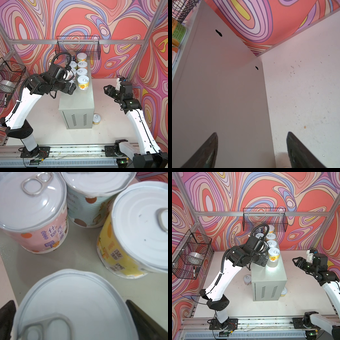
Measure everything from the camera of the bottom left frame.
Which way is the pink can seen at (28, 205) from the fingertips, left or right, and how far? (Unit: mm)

left 35 millimetres

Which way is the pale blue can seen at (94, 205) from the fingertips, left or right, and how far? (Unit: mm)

right 27 millimetres

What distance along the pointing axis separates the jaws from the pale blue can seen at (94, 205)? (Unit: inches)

2.0 inches

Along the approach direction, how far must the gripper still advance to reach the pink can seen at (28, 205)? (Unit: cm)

4.1 centimetres

